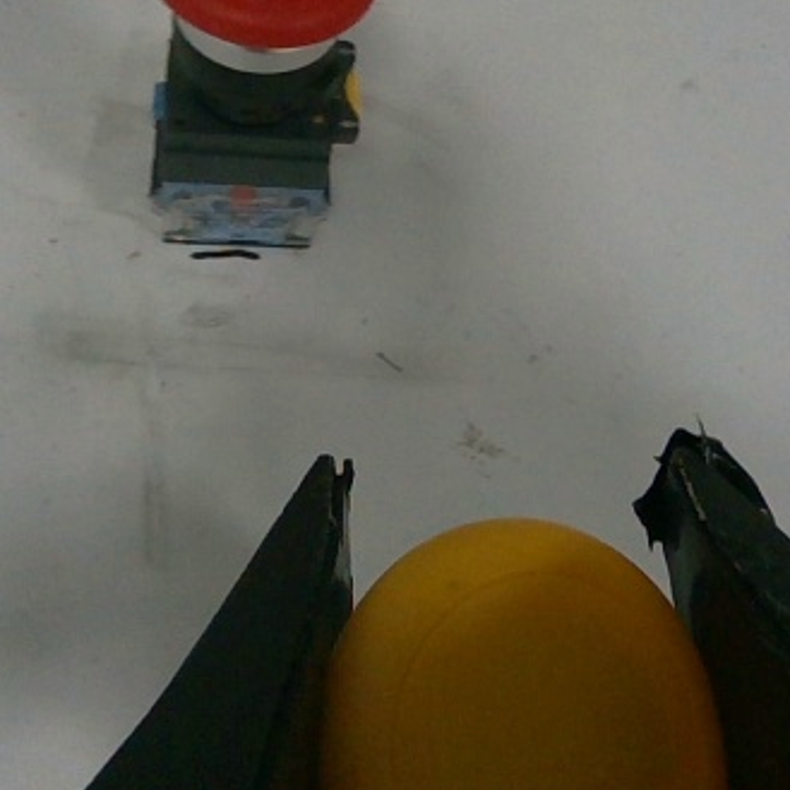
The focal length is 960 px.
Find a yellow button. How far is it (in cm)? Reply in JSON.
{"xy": [515, 678], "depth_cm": 7.8}
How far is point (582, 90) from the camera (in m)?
0.251
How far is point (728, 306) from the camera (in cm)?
22.8
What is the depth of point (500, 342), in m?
0.211
